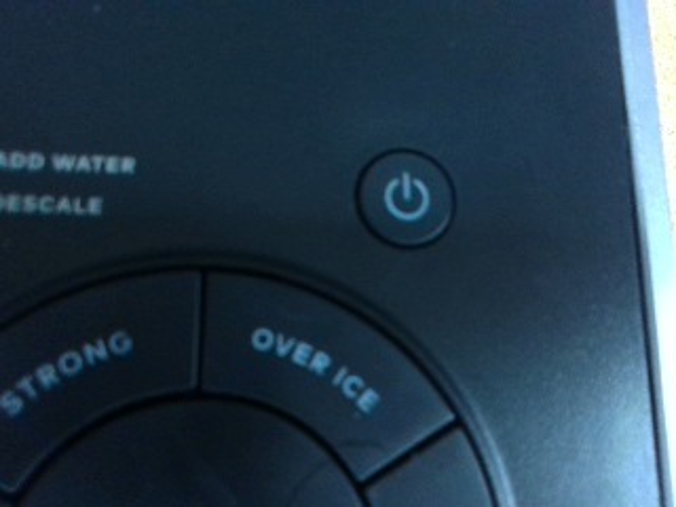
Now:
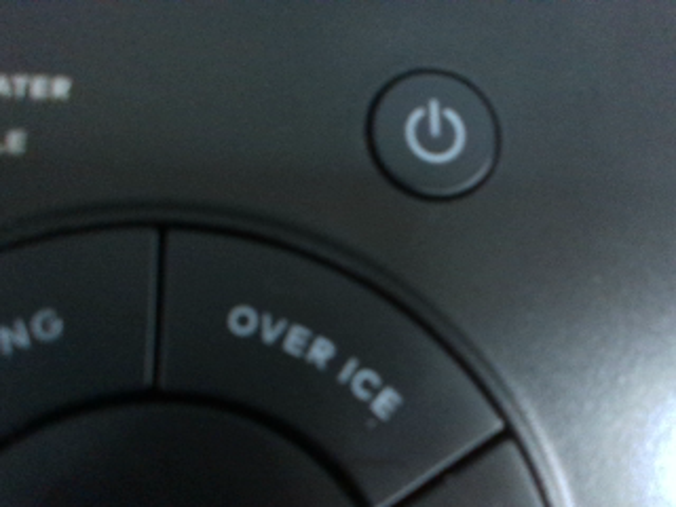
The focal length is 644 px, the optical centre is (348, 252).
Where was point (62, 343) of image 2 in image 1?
[131, 355]
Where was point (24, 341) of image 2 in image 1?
[103, 354]
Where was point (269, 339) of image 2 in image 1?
[282, 352]
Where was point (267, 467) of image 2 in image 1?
[280, 448]
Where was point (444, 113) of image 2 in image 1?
[414, 182]
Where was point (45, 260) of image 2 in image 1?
[118, 295]
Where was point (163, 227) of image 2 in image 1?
[205, 270]
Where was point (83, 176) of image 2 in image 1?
[145, 231]
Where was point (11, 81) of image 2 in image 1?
[90, 160]
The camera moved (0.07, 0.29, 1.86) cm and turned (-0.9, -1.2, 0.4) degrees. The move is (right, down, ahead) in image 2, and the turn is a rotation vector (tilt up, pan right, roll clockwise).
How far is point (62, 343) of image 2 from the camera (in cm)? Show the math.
In image 1: (131, 355)
Lens distortion: small
Without the rotation = (131, 355) rotated by (0.9, 1.2, -0.4) degrees = (147, 345)
Disparity in x = 147 - 62 = 85 px
Pixels from centre = 147 - 348 = -201 px
Depth = (focal length * move right - pixels from centre * move ahead) / disparity = (644 * 0.07 - (-201) * 1.86) / 85 = (45.08 - (-373.86)) / 85 = 418.94 / 85 = 4.9 cm
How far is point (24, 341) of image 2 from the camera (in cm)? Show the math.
In image 1: (103, 354)
Lens distortion: small
Without the rotation = (103, 354) rotated by (0.9, 1.2, -0.4) degrees = (120, 345)
Disparity in x = 120 - 24 = 96 px
Pixels from centre = 120 - 348 = -228 px
Depth = (focal length * move right - pixels from centre * move ahead) / disparity = (644 * 0.07 - (-228) * 1.86) / 96 = (45.08 - (-424.08)) / 96 = 469.16 / 96 = 4.9 cm
